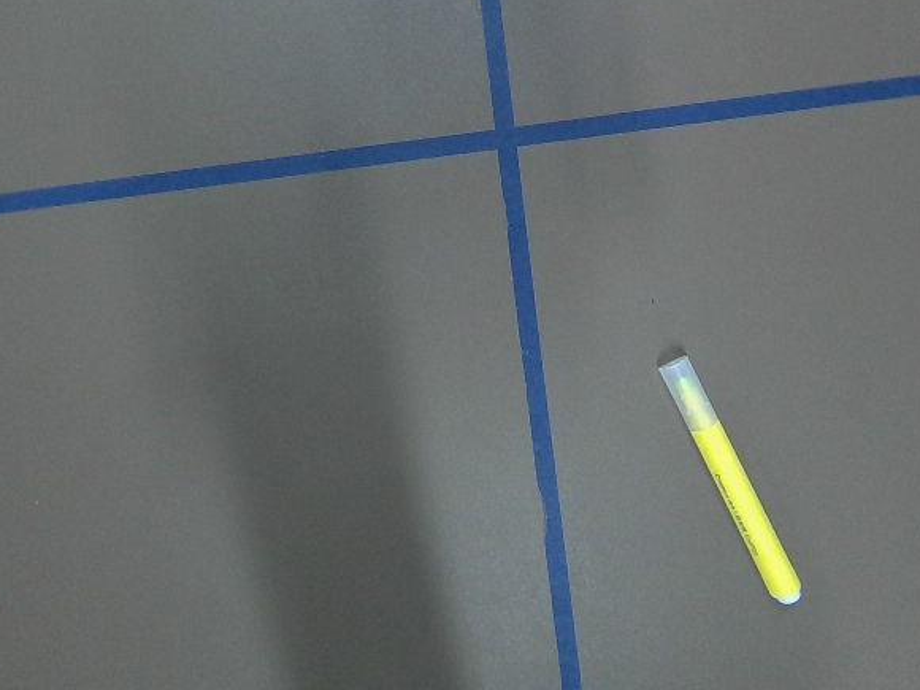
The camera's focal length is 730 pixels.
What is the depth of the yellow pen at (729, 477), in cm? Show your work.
Actual size ≈ 13.7 cm
Edge pixels: (670, 356), (792, 604)
Apparent size = √((792 − 670)² + (604 − 356)²) = 276 px
Depth = focal length × actual size / apparent size = 730 × 13.7 / 276 = 36.2 cm
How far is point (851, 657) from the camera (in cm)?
37.6
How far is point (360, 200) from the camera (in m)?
0.38
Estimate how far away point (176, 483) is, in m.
0.38
